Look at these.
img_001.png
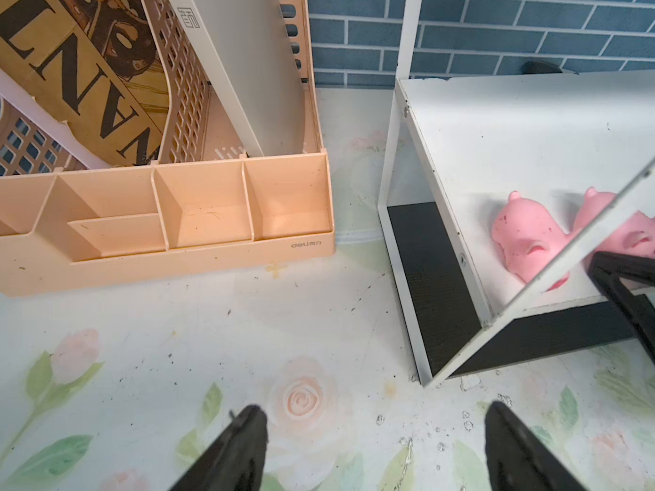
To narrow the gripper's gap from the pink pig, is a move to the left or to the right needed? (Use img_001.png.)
Right.
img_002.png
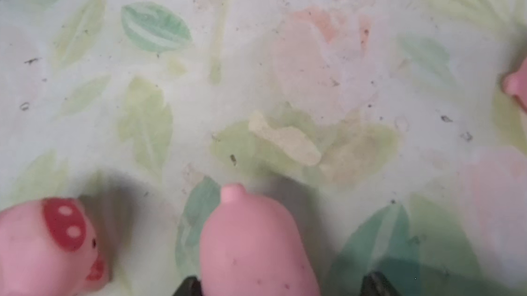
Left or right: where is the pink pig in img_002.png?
Left.
